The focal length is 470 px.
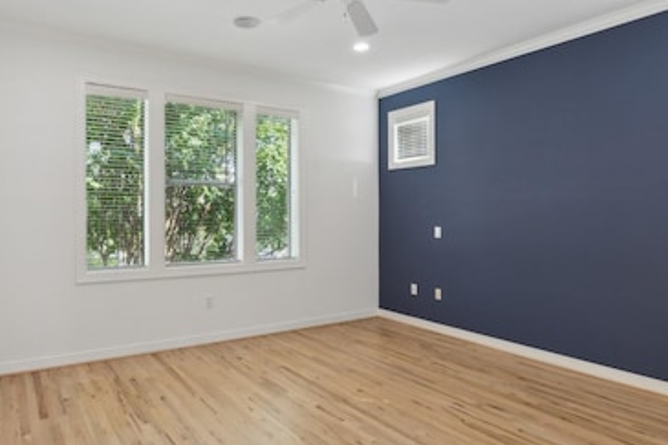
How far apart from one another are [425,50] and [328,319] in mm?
3143

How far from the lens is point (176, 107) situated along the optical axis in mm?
4490

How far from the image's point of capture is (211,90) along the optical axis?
4.64 meters

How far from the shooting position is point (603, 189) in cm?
396

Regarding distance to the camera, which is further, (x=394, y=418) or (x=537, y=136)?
(x=537, y=136)

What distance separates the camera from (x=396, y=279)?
5791mm

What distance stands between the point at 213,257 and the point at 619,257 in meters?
3.62

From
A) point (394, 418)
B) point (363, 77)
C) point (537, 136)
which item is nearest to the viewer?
point (394, 418)

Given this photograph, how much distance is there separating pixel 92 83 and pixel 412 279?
3.94 m

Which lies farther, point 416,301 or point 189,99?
point 416,301

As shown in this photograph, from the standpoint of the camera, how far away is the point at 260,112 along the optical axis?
5051mm

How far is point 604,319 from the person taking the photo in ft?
12.9

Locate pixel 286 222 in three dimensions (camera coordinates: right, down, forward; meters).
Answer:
(-0.58, -0.01, 5.38)

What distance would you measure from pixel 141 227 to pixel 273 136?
70.8 inches

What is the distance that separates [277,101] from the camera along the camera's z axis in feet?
16.8

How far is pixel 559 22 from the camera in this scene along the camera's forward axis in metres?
4.00

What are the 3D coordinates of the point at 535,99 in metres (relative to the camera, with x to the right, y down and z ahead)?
(1.80, -1.12, 4.39)

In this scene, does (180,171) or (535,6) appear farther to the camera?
(180,171)

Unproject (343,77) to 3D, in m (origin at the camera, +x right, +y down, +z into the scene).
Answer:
(0.08, -1.67, 5.37)

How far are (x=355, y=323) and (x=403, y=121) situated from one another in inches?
98.0

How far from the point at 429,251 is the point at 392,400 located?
2323 mm

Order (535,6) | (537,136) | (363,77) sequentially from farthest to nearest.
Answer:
1. (363,77)
2. (537,136)
3. (535,6)

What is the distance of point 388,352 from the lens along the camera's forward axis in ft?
14.7
